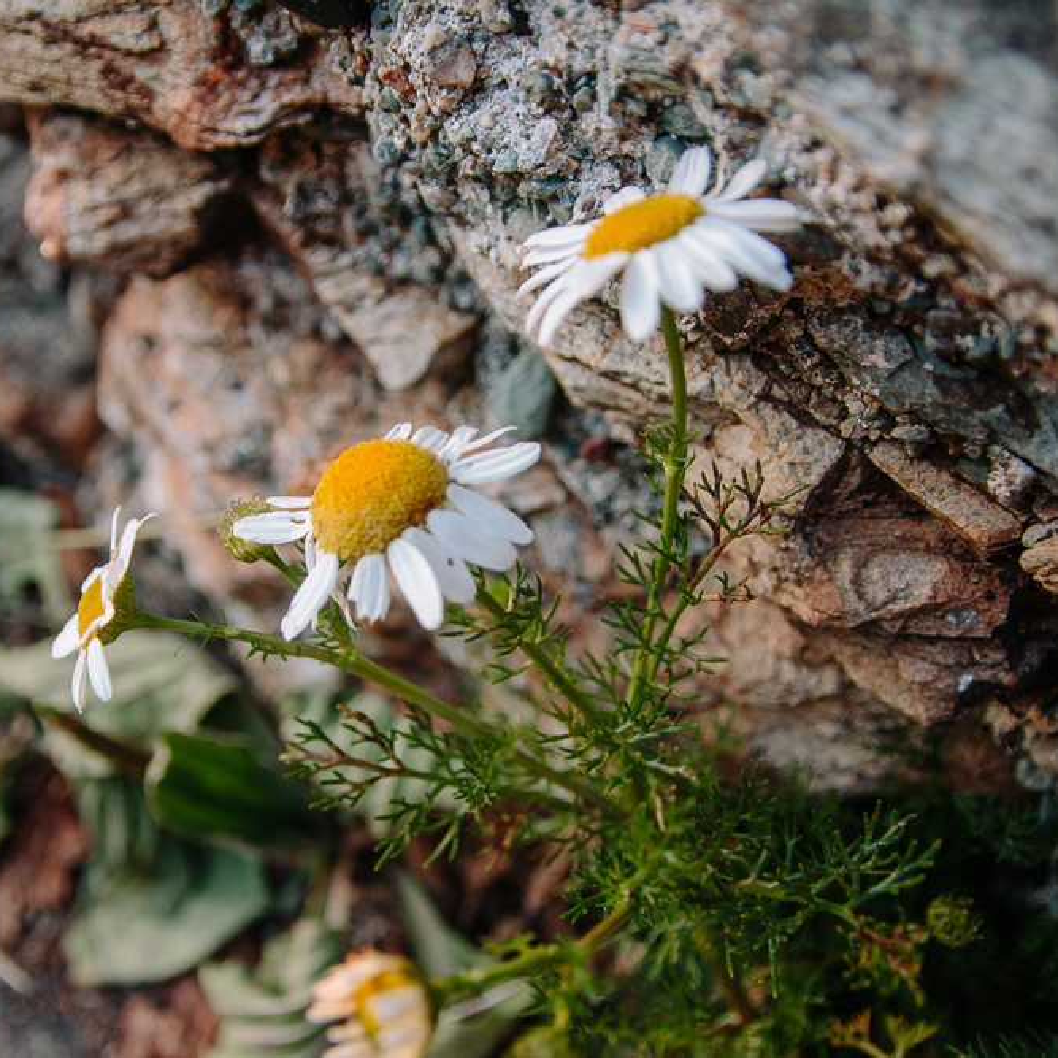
point (771, 663) rearward offset from the yellow disc floret at (375, 497) - 5 cm
direct distance the green flower stem at (378, 679)–the yellow disc floret at (375, 497) - 2 cm
viewer distance to the white daisy flower at (398, 524) - 12 cm
point (1009, 465) camera distance - 13 cm
the green flower stem at (378, 679) camera depth - 13 cm
